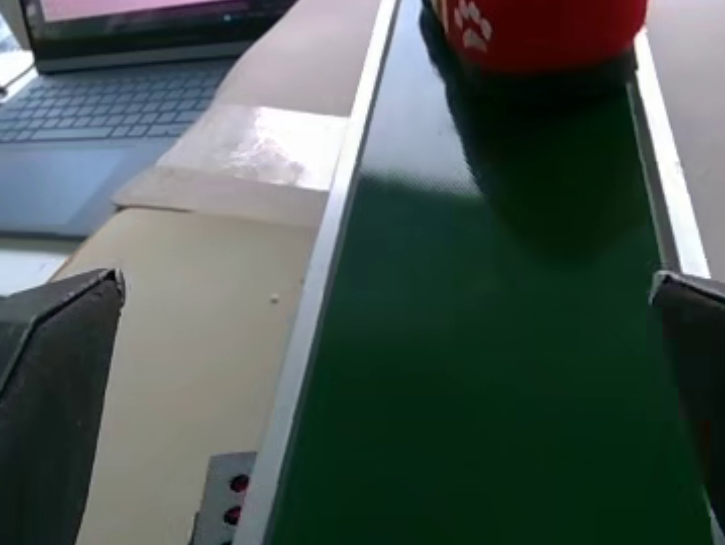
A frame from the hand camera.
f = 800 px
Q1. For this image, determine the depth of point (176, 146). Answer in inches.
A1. 16.4

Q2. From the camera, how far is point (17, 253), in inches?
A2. 22.7

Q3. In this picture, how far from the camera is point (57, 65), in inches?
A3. 32.6

